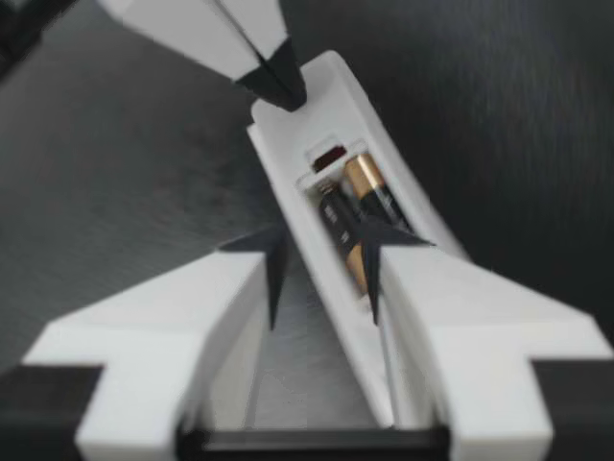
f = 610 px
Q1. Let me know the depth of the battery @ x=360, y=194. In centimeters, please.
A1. 23.2

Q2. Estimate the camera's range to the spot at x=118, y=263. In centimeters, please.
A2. 30.2

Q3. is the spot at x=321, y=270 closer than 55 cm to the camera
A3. Yep

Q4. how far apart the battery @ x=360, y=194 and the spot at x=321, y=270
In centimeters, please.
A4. 3.8

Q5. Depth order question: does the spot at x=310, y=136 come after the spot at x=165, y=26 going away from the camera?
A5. Yep

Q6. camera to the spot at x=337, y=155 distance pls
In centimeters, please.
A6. 23.8

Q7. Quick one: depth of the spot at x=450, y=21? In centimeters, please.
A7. 26.0

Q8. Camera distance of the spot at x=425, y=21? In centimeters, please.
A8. 26.5

